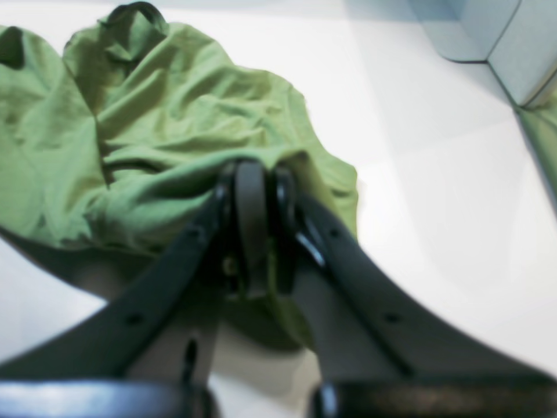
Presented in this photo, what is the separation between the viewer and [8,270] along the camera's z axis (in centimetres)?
23.7

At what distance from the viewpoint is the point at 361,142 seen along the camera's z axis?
343 millimetres

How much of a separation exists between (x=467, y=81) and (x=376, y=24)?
0.160 metres

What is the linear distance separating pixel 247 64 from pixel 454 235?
0.997ft

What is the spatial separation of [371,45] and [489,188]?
25.4 cm

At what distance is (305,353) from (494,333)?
0.146m

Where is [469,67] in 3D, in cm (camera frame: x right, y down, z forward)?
(25.6, -19.1, 43.6)

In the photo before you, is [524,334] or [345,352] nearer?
[345,352]

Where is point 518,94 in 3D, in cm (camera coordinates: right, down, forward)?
(28.6, -13.6, 38.9)

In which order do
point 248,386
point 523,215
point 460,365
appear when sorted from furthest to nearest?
point 523,215 → point 248,386 → point 460,365

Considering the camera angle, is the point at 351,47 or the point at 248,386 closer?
the point at 248,386

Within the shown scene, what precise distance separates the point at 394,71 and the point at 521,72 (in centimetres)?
14.5

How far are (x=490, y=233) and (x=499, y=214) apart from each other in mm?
27

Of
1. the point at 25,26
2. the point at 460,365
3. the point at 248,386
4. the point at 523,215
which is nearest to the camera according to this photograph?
the point at 460,365

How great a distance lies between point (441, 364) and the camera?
0.048 metres

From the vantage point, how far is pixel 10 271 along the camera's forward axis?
0.775 ft

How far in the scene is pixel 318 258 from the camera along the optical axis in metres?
0.078

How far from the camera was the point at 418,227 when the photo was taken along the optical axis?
0.292 m

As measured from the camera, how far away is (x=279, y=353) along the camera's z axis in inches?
9.01

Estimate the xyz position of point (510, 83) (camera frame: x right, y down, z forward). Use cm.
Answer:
(28.6, -15.5, 40.1)

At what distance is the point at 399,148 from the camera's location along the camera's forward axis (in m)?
0.343

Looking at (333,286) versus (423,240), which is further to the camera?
(423,240)

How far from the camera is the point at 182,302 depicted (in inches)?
2.52
